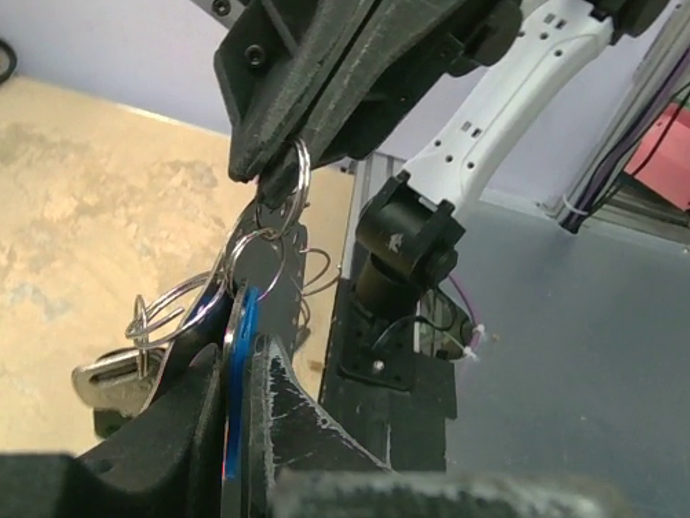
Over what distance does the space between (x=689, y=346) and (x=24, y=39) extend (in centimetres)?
93.3

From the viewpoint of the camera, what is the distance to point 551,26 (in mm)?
485

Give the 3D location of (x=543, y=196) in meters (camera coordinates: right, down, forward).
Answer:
(0.271, -0.087, 0.853)

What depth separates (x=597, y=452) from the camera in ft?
1.857

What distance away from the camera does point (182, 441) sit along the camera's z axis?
0.275ft

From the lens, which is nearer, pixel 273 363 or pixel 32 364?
pixel 273 363

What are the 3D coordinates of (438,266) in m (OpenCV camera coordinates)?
(0.078, 0.006, 0.517)

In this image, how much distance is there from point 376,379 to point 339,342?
0.166 feet

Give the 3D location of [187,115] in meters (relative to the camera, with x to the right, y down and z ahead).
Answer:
(-0.225, -0.205, 0.820)

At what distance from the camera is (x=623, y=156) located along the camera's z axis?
2.478ft

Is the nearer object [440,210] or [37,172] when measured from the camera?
[440,210]

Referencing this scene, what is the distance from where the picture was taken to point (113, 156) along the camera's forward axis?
68.1 centimetres

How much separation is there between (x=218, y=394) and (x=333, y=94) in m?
0.067

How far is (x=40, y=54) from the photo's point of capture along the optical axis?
780mm

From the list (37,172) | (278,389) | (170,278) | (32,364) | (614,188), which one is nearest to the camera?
(278,389)

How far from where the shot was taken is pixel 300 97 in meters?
0.123

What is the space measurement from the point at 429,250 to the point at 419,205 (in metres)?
0.039

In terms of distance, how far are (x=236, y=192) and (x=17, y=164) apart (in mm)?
249

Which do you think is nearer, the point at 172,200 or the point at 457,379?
the point at 457,379

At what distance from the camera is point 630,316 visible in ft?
2.419

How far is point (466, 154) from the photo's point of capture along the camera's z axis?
500 mm

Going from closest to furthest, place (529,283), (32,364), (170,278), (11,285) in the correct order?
(32,364) < (11,285) < (170,278) < (529,283)

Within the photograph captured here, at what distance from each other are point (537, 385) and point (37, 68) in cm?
76.5
